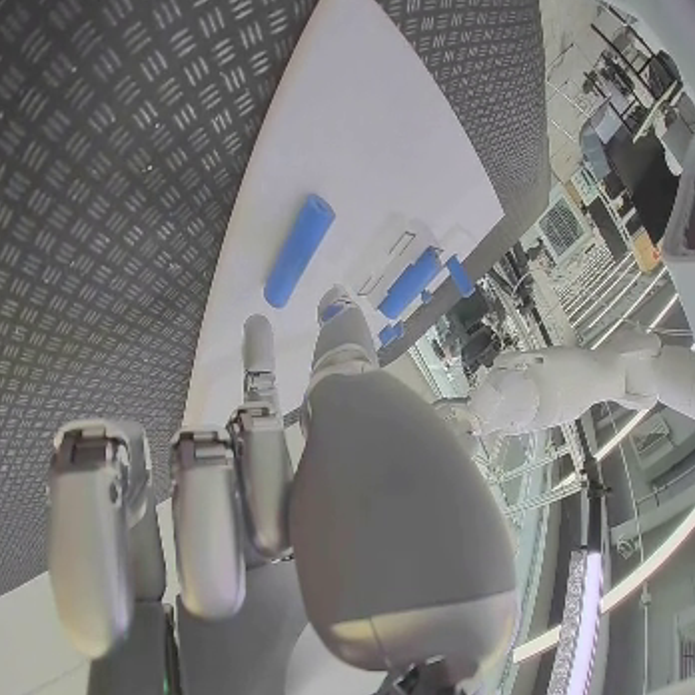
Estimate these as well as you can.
In the actual world, the peg seen at (298, 252) is how far from point (194, 160) in inches? A rough figure will do. Digits only. 2
What is the true 3D distance from point (350, 192) to point (124, 352) in inches? A rough figure will do. Digits only. 5
Depth estimate for point (124, 352), please. I need it in inches. A rough figure will do. Digits only. 4
Let me know the depth of point (212, 258). I need it in inches. A rough figure will do. Digits only. 4
The peg seen at (298, 252) — depth in inches? A rough figure will do. Digits only. 5
